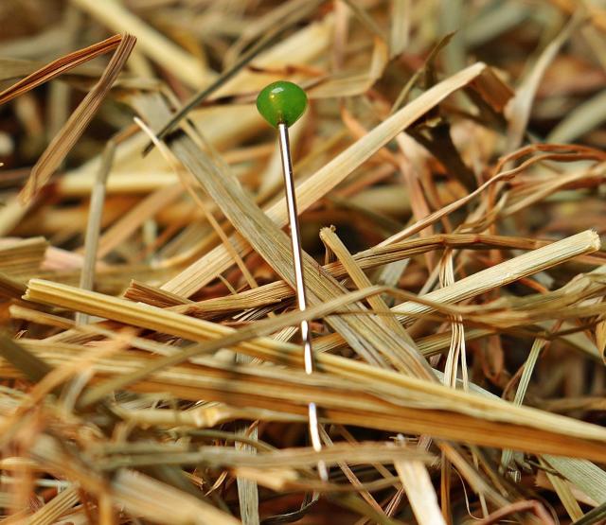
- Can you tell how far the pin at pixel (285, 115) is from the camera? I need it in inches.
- Roughly 3.5 in from the viewpoint.
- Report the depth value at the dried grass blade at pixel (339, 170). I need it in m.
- Roughly 0.095 m.
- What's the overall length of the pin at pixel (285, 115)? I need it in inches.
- About 1.3 in.
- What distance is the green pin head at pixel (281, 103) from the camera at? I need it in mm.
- The camera is 89 mm from the green pin head at pixel (281, 103).
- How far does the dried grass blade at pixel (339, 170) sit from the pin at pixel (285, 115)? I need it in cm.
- About 0.8 cm, straight-line.
